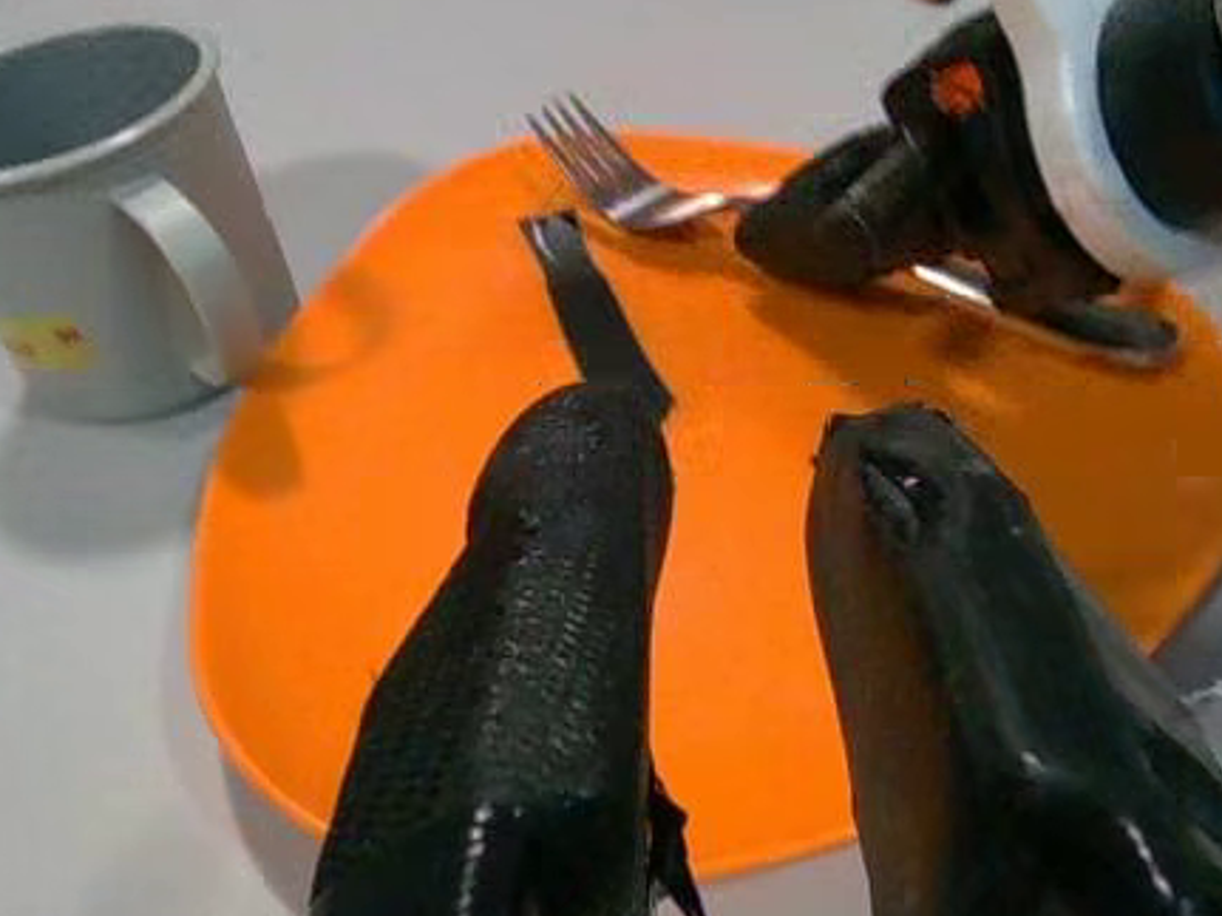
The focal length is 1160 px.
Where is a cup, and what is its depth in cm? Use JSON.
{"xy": [75, 171], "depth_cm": 24.9}
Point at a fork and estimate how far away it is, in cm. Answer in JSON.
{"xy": [622, 191], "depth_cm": 32.7}
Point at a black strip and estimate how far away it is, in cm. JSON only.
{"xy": [591, 319], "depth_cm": 30.0}
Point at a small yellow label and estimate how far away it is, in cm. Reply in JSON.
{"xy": [43, 341], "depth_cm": 28.0}
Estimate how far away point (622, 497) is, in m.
0.077
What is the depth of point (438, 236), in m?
0.327
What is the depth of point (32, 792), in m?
0.220
